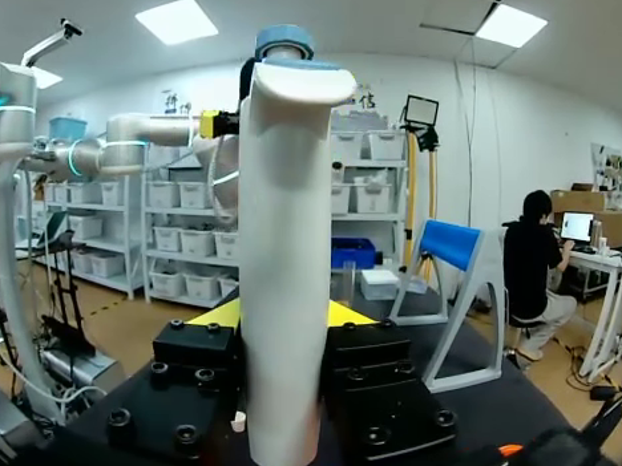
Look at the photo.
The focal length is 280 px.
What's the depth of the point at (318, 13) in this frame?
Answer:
1830 mm
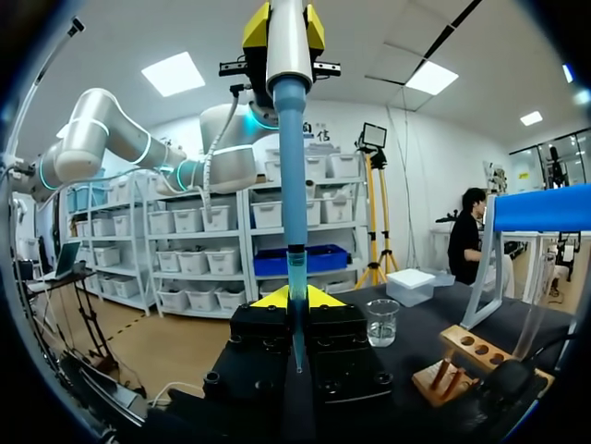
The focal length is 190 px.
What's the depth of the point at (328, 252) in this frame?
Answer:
2038 mm
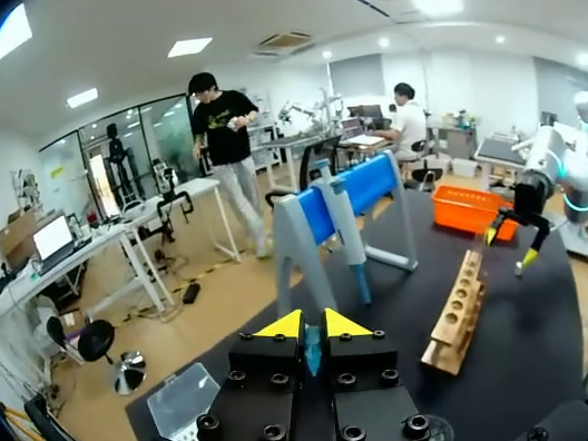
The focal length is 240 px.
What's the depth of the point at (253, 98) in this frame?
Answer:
4514 mm
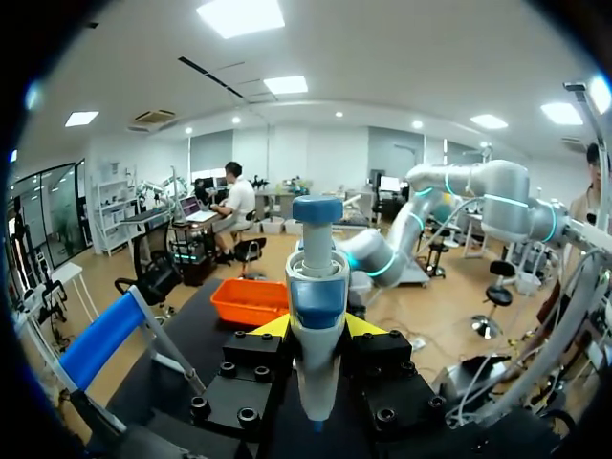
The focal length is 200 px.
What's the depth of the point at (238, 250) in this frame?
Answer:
1949 mm
